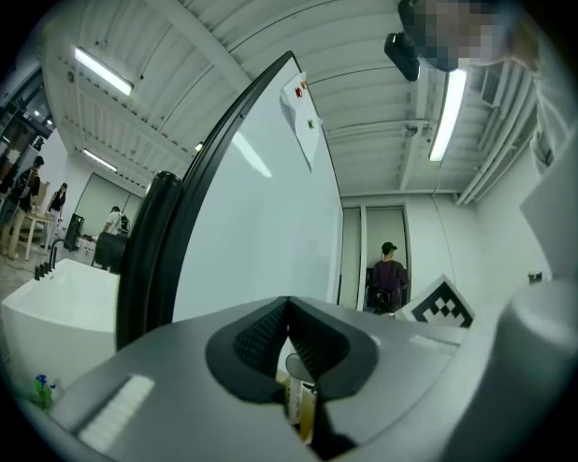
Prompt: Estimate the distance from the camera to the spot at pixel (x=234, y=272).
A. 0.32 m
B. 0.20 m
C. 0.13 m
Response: C.

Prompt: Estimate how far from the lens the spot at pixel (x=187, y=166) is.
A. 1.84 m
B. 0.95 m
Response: A.

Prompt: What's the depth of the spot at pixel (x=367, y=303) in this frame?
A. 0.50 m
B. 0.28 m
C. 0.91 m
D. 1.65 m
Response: D.

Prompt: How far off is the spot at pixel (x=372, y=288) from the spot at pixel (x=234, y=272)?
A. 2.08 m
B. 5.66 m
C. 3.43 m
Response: A.

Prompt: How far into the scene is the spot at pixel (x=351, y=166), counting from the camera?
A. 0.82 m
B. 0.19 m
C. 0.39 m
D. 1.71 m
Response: D.

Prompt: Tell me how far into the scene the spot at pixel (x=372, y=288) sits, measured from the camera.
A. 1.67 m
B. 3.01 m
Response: A.

